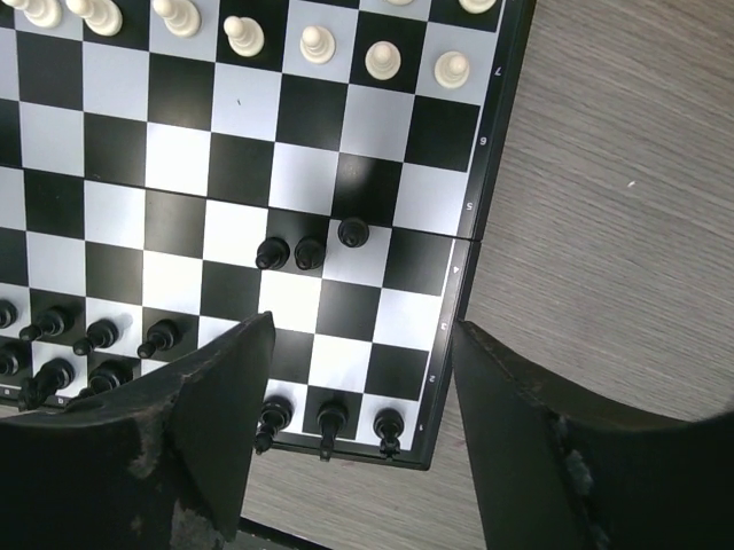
Looking through the camera, point <516, 510> is about 3 in away.
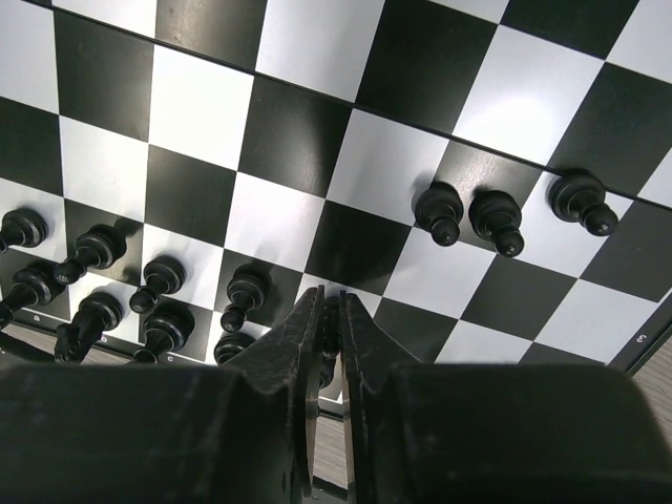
Looking through the camera, point <355, 145> is about 5 in away.
